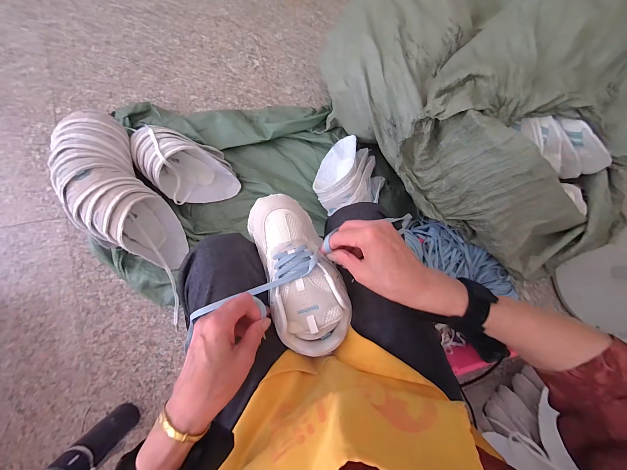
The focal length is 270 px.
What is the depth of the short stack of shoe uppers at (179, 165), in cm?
71.6
